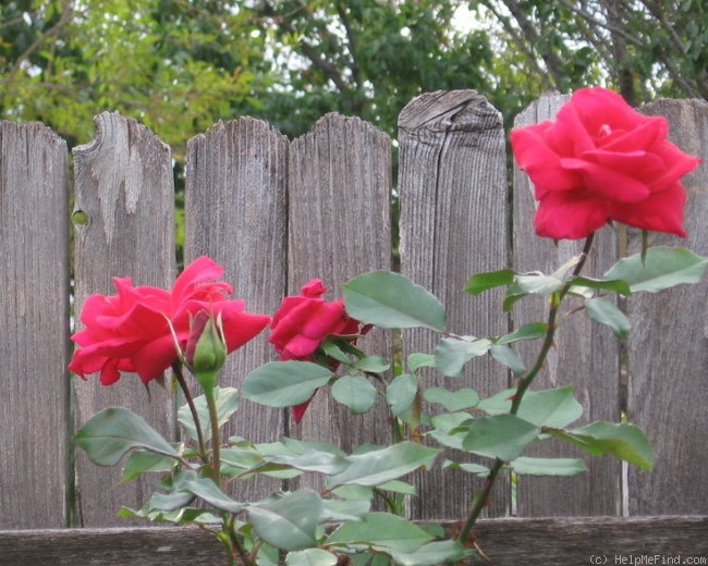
Q: the depth at the rose bloom at pixel x=151, y=319, in meters?
A: Roughly 1.04 m.
Q: distance from camera to the green leaf at pixel x=385, y=465, in meters?
A: About 1.02 m.
Q: Give me the range from the camera to the thorny stem at pixel x=523, y=388. Report lengths in meters.
A: 1.09 m from the camera.
Q: what depth is the weathered wood plank at pixel x=454, y=247 at
Report lengths in meters.
A: Depth: 1.52 m.
Q: As seen in the photo, which lies farther from the camera: point x=302, y=381 or point x=357, y=246?
A: I think point x=357, y=246.
Q: is point x=249, y=284 closer than 1 m to the camera
A: no
